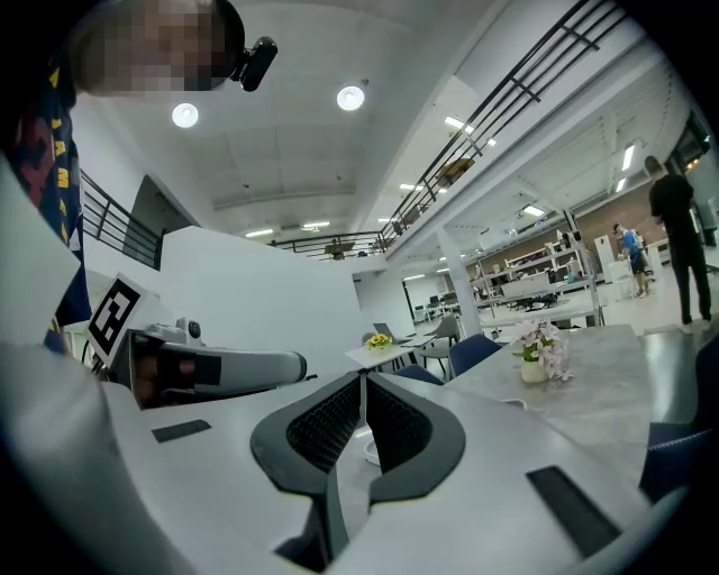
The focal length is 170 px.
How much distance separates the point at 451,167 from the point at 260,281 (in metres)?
3.90

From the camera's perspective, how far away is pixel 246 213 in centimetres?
486.4

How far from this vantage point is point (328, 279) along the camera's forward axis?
3.14 meters

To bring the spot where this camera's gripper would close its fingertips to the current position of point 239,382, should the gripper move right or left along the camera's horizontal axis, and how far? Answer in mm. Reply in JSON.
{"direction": "left", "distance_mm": 71}

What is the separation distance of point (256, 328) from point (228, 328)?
1.185 ft

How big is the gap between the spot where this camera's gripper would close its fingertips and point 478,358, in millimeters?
946

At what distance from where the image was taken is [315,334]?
2.59 meters

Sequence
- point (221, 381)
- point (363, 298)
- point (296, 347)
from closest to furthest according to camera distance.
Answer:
point (221, 381)
point (296, 347)
point (363, 298)

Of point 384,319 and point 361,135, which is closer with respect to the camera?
point 361,135

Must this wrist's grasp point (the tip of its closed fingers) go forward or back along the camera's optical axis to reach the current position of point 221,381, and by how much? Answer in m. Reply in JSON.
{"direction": "back", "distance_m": 0.025}

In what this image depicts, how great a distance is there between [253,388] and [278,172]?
18.588 ft

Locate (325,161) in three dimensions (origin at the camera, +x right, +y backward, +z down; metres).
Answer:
(-1.032, -4.075, -3.669)

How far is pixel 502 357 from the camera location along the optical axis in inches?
24.73

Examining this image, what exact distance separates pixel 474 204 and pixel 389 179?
114.43 inches

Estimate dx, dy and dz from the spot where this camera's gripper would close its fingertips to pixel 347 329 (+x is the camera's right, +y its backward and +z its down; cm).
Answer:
(-24.7, -293.7, 66.6)

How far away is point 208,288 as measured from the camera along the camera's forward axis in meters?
1.70

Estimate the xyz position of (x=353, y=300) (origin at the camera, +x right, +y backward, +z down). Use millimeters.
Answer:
(-166, -3373, 203)

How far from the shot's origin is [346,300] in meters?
3.26

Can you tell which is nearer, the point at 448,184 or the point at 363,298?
the point at 448,184

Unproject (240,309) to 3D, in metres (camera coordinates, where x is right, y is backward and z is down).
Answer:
(-1.576, -1.938, 0.249)

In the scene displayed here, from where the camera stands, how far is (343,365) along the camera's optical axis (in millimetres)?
2738

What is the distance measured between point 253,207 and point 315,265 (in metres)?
3.94

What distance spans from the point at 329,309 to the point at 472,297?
2.64 metres

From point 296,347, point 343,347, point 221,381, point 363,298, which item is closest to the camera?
point 221,381

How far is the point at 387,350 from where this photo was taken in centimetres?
141.7

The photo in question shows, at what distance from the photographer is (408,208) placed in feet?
13.45

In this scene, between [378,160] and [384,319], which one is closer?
[378,160]
